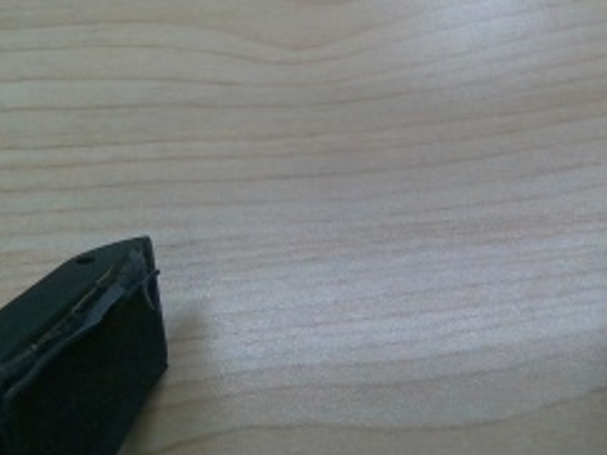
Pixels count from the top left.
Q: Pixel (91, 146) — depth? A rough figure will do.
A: Around 15 centimeters.
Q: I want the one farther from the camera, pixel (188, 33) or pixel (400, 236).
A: Pixel (188, 33).
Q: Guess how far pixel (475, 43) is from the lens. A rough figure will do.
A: Around 15 centimeters.
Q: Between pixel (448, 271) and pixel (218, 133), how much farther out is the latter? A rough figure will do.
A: Around 3 centimeters.
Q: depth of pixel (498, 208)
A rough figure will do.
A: Around 13 centimeters.
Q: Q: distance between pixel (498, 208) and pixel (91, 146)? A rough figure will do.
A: Around 11 centimeters.
